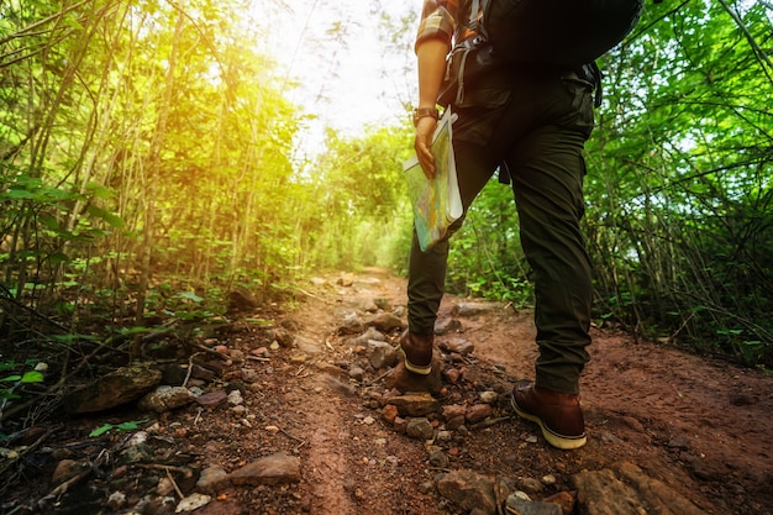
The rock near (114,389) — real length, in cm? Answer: 28.0 centimetres
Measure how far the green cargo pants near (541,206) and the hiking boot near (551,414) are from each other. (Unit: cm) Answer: 57.9 centimetres
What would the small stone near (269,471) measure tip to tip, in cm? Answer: 16.1 centimetres
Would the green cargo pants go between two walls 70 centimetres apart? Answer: Yes
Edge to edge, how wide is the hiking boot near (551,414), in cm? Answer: 11.7 centimetres
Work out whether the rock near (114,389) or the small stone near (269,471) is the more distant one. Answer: The rock
